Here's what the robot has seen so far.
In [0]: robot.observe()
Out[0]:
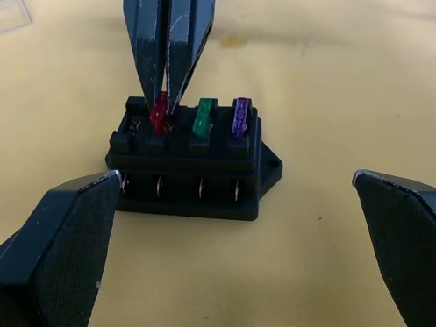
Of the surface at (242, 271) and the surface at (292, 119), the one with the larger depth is the surface at (292, 119).
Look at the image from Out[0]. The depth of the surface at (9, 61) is 21.0 centimetres.
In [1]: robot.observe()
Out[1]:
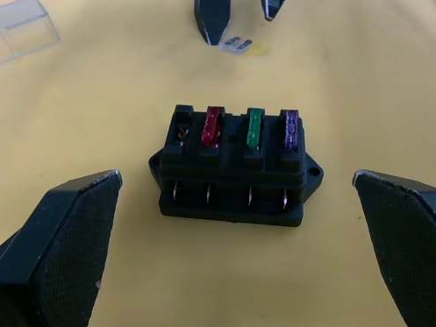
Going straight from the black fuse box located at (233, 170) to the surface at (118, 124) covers 8.5 centimetres.
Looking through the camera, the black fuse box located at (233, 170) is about 13.7 centimetres away.
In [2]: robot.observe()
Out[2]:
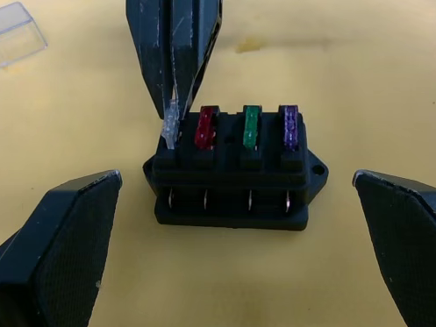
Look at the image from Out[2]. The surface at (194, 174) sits 13.0 centimetres from the camera.
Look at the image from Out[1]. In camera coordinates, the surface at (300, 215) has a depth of 14.4 centimetres.
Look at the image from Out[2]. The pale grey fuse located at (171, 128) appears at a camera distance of 13.1 centimetres.
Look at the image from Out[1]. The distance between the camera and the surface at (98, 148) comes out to 18.1 centimetres.
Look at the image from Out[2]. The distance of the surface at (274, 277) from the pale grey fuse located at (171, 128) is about 6.8 centimetres.
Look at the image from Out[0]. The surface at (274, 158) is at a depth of 15.6 centimetres.
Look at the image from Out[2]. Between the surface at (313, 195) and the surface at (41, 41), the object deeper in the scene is the surface at (41, 41).
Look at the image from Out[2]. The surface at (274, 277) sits 13.0 centimetres from the camera.
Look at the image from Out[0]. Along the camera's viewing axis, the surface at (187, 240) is 14.2 centimetres out.
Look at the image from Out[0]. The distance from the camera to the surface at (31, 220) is 6.5 centimetres.
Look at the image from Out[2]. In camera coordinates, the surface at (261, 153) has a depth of 13.1 centimetres.
